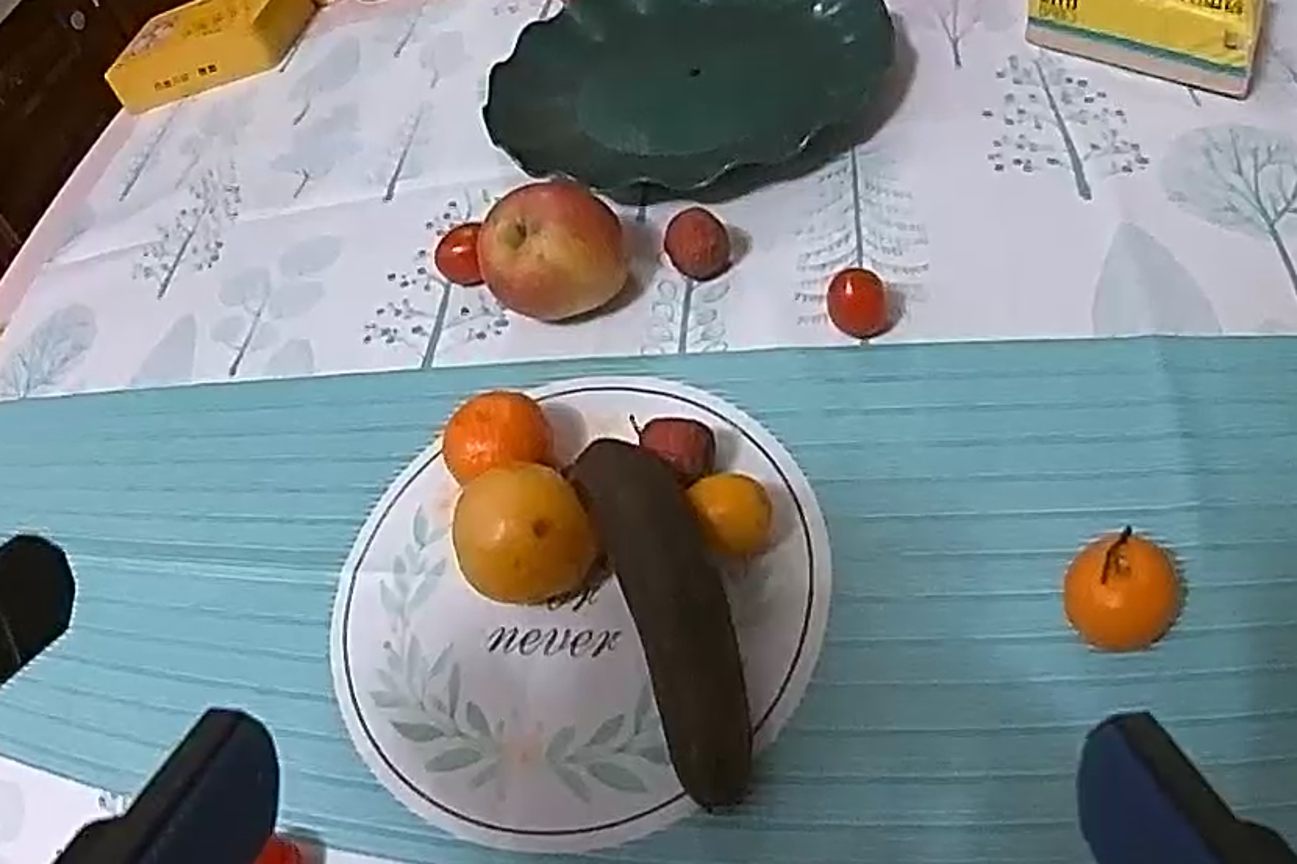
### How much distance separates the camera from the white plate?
34.5 cm from the camera.

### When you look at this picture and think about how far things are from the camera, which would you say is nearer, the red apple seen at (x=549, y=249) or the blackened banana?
The blackened banana is closer.

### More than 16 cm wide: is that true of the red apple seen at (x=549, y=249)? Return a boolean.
false

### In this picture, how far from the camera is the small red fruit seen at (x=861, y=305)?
The small red fruit seen at (x=861, y=305) sits about 39.6 cm away.

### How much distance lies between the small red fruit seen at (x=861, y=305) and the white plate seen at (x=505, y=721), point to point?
Estimated: 22.2 cm.

